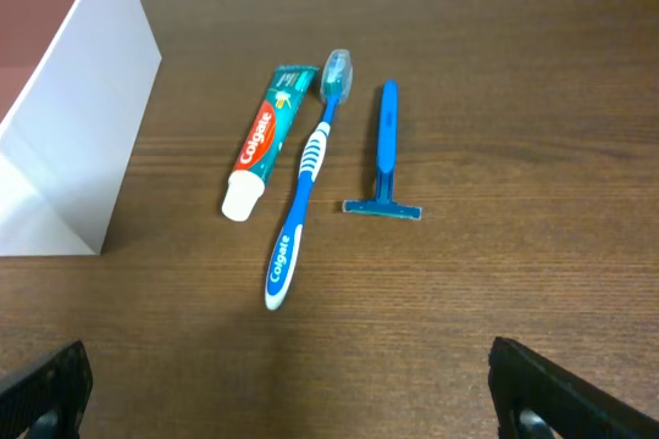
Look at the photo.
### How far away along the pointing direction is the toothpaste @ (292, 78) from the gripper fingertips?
~231 mm

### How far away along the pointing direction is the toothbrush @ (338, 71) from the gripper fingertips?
~217 mm

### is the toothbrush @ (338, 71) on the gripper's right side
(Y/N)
Y

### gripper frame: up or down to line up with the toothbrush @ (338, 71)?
up

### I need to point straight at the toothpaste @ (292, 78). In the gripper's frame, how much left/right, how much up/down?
8 mm to the right, 44 mm up

